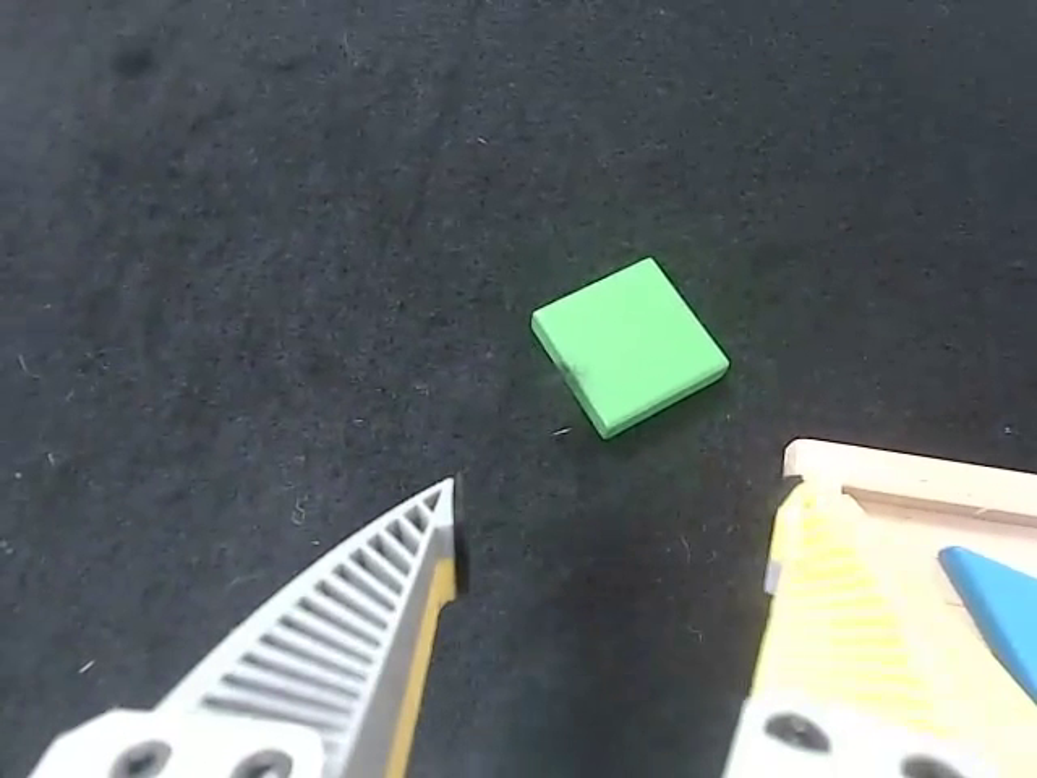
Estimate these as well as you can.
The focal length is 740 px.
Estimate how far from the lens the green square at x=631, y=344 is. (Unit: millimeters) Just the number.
173
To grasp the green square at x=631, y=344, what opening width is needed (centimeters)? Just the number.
3.5
